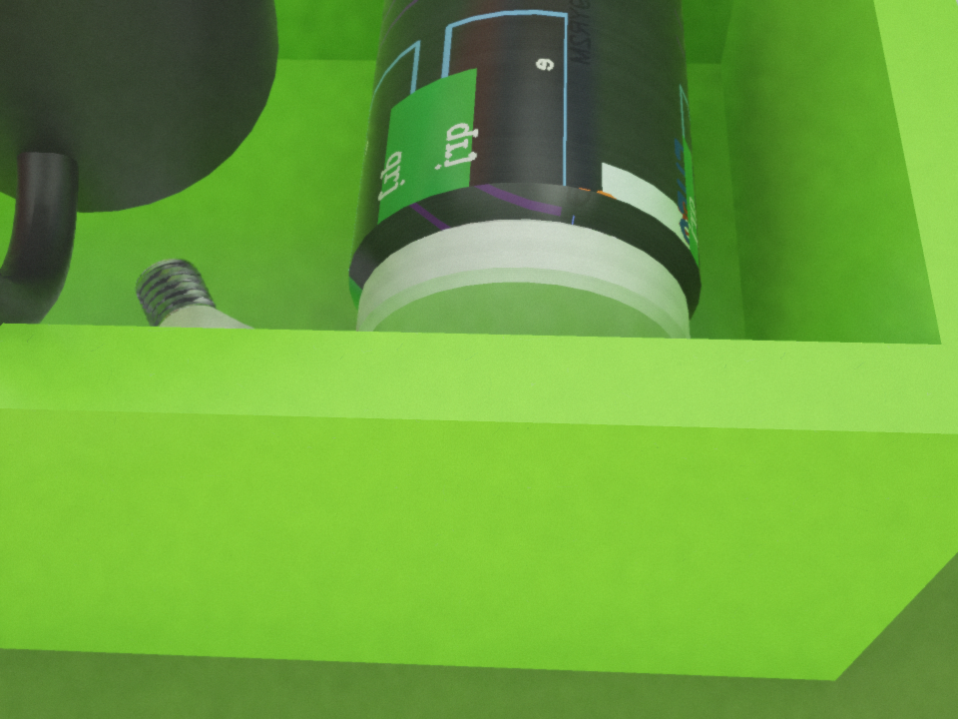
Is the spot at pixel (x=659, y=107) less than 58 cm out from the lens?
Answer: Yes.
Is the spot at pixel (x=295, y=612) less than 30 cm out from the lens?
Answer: Yes.
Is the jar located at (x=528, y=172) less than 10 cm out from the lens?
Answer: No.
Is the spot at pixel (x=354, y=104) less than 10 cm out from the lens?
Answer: No.
